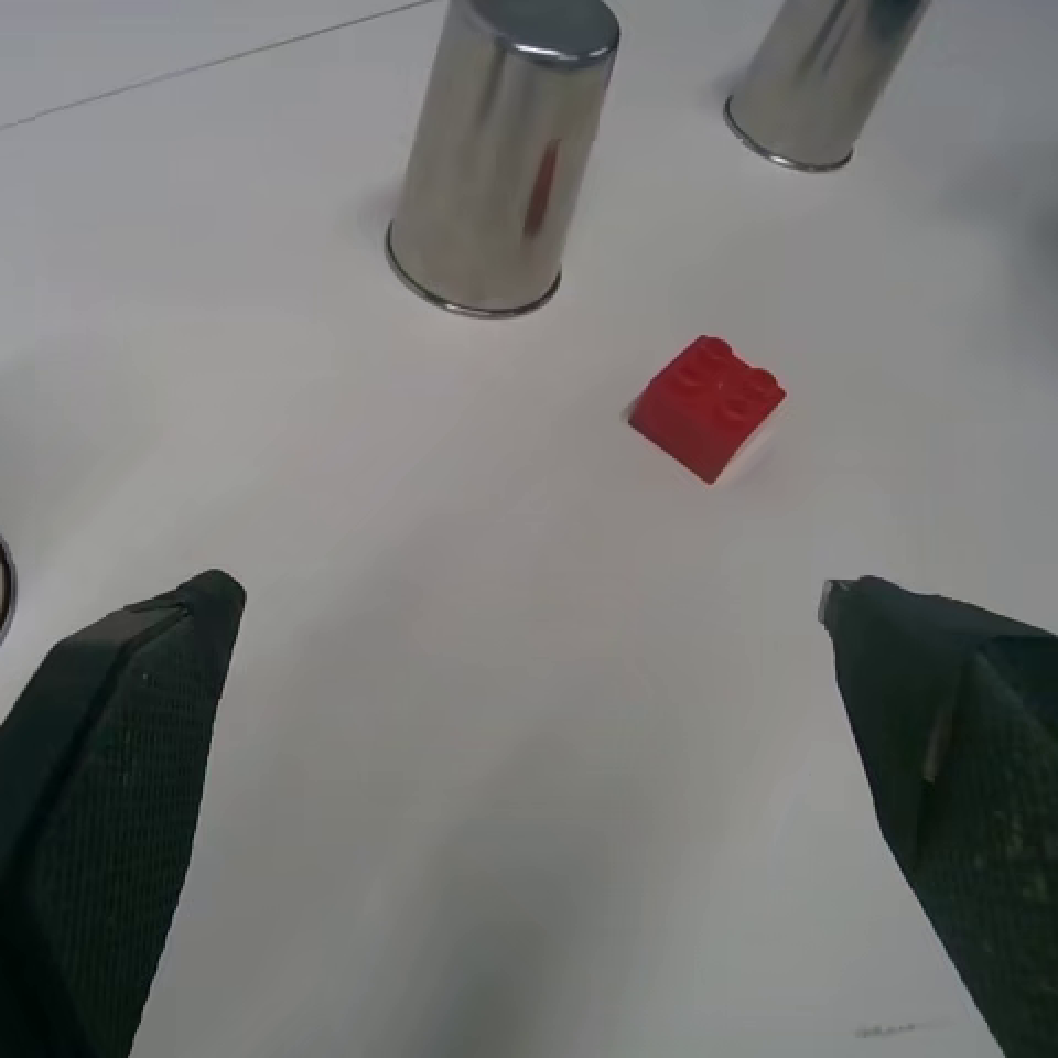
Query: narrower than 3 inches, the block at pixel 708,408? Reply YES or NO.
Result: YES
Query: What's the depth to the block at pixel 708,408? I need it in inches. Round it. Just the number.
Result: 10
